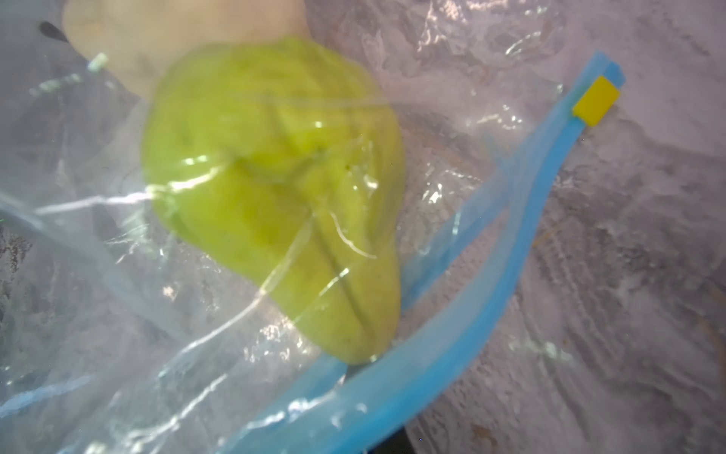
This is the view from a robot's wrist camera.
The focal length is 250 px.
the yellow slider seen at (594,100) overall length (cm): 1.5
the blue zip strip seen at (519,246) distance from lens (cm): 9.5
